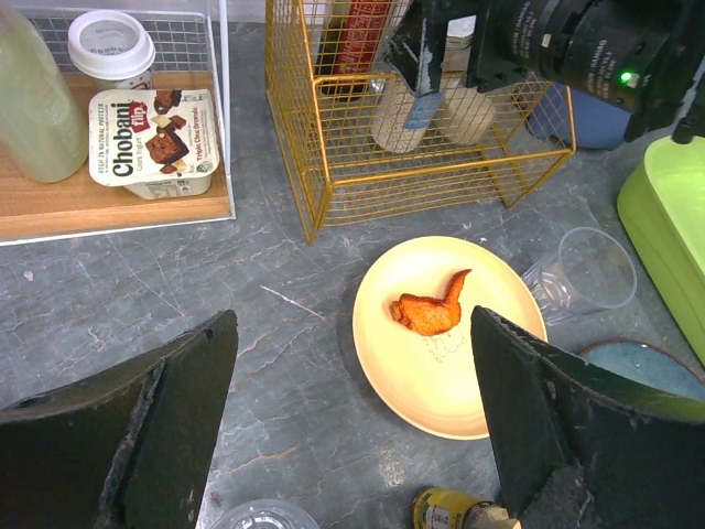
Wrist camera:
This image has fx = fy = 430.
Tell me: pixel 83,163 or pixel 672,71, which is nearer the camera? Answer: It looks like pixel 672,71 is nearer.
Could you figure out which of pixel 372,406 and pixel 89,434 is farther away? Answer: Pixel 372,406.
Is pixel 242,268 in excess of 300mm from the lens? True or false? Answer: True.
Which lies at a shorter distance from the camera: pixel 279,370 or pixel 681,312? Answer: Pretty sure it's pixel 279,370.
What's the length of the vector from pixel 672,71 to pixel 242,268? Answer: Best guess: 356mm.
